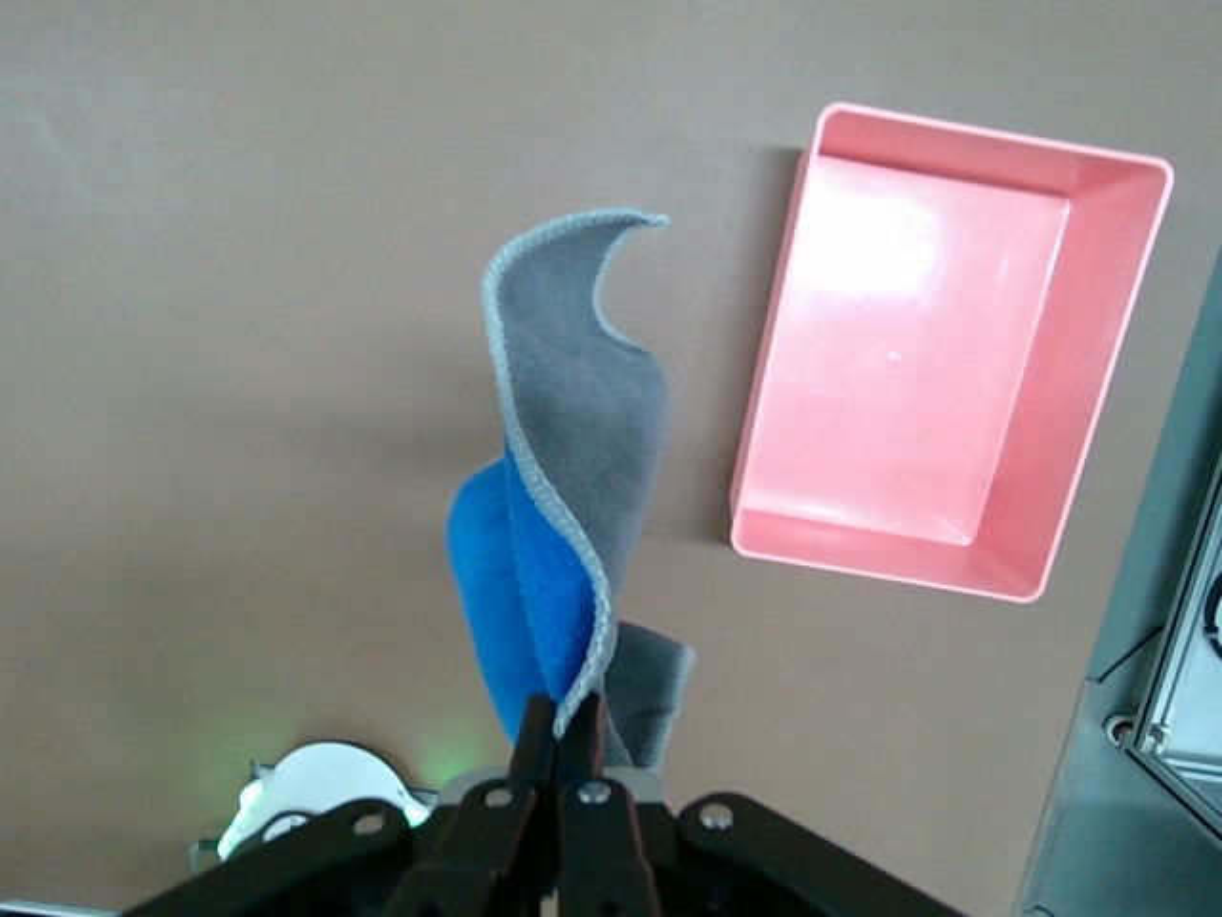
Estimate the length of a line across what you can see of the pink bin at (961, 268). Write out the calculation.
True span ≈ 32.5 cm
Edges: (900, 579), (994, 130)
Apparent span = √((994 - 900)² + (579 - 130)²) = 459 px
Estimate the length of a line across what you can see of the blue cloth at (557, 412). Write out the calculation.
True span ≈ 10.8 cm
Edges: (545, 224), (577, 706)
Apparent span = √((577 - 545)² + (706 - 224)²) = 483 px
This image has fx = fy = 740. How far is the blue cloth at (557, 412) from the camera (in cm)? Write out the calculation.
Distance = focal length · true span / apparent span = 740 · 10.8 / 483 = 16.5 cm
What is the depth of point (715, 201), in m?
0.60
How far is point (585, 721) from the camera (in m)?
0.15
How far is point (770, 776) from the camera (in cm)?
71.0
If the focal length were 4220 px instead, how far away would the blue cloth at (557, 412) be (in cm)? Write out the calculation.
Distance = focal length · true span / apparent span = 4220 · 10.8 / 483 = 94.4 cm
